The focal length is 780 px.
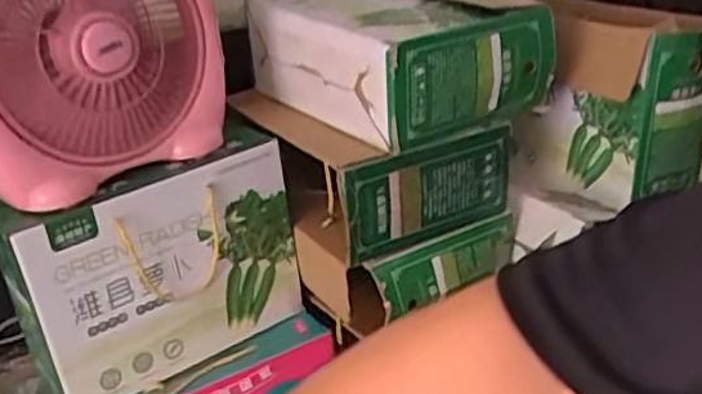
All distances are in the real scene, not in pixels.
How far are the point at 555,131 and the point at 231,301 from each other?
536 millimetres

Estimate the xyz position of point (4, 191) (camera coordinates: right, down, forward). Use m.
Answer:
(-0.400, -0.006, 0.912)

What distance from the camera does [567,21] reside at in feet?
3.992

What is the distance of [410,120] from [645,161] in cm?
38.1

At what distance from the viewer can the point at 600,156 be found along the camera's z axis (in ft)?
3.755

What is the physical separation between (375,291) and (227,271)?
198mm

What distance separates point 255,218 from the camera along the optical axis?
3.463ft

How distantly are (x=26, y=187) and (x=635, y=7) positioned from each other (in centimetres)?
91.7

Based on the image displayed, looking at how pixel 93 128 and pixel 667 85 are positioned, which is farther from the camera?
pixel 667 85

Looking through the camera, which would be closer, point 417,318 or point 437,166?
point 417,318

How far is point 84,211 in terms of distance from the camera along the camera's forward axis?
0.898 m

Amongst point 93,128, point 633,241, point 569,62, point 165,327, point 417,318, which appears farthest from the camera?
point 569,62

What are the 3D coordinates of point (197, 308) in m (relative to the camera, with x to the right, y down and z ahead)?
(-0.201, 0.146, 1.025)

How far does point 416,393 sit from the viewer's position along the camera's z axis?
32.9 cm

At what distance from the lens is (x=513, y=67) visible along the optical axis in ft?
3.346

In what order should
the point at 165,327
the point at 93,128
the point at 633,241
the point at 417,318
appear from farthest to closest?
1. the point at 165,327
2. the point at 93,128
3. the point at 417,318
4. the point at 633,241

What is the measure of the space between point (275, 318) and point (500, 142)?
0.398 m

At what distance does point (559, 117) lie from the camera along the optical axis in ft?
3.835

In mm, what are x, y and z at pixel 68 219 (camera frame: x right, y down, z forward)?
(-318, 26, 889)

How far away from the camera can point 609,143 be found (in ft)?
3.707

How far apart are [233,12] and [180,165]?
0.868 feet

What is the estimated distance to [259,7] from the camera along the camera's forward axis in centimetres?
110.8

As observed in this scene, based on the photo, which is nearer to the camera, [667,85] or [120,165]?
[120,165]
